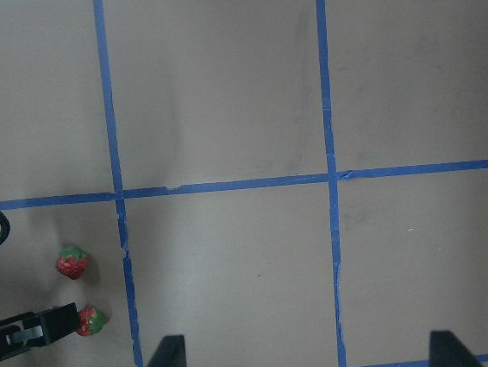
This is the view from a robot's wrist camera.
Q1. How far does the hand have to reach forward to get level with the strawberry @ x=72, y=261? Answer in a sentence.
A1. Moving straight along its axis, the tool tip reaches the level of the strawberry @ x=72, y=261 after 10.5 inches.

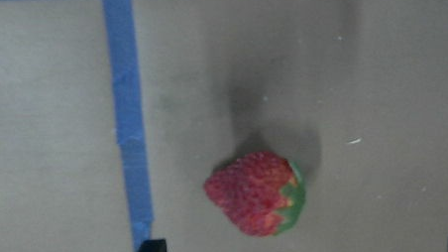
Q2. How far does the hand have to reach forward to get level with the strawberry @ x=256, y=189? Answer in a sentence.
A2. Moving straight along its axis, the tool tip reaches the level of the strawberry @ x=256, y=189 after 0.3 inches.

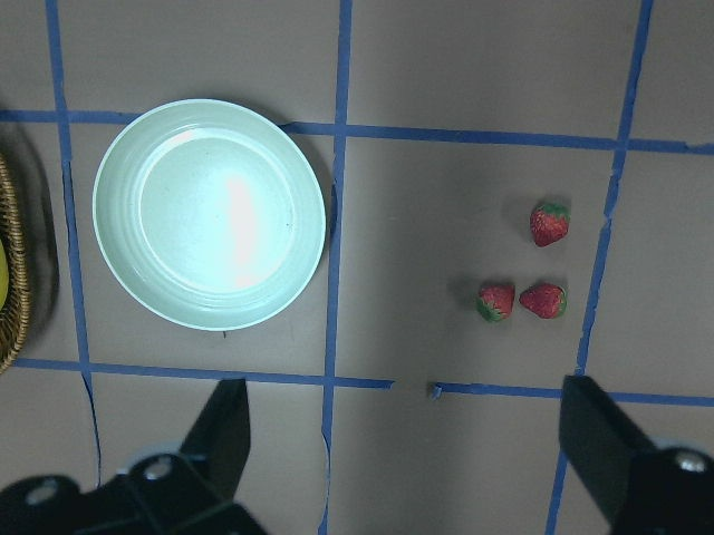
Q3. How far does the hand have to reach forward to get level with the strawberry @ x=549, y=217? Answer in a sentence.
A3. Moving straight along its axis, the tool tip reaches the level of the strawberry @ x=549, y=217 after 11.1 inches.

